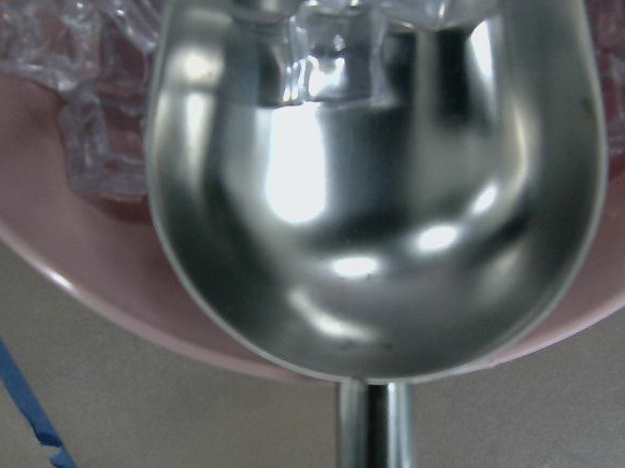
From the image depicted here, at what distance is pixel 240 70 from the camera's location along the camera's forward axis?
0.382ft

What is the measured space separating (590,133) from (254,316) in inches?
3.33

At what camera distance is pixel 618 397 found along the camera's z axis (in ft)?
0.72

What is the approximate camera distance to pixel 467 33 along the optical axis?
0.12 metres

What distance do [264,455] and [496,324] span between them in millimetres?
156

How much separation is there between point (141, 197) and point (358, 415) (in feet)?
0.27

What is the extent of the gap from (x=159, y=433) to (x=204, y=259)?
148 mm

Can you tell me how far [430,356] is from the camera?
0.11m

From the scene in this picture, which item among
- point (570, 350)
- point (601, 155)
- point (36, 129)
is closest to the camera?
point (601, 155)

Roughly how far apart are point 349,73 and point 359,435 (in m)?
0.08

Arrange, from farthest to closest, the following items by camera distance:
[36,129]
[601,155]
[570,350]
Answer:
[570,350]
[36,129]
[601,155]

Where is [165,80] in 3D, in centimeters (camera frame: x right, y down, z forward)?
(-3.2, -3.4, 11.0)

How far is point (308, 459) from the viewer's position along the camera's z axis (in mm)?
227

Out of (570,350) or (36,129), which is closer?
(36,129)

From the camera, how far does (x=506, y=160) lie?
0.12m

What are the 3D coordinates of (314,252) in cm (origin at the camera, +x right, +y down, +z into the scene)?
(0.1, 0.4, 11.7)

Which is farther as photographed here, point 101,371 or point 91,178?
point 101,371

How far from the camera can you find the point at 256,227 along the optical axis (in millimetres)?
116

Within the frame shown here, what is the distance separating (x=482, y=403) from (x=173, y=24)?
0.20m

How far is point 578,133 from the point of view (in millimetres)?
109

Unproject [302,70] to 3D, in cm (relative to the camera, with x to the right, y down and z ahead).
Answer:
(-0.2, -3.8, 11.7)

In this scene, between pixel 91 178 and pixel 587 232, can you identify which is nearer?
pixel 587 232

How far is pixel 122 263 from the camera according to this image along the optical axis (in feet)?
0.41
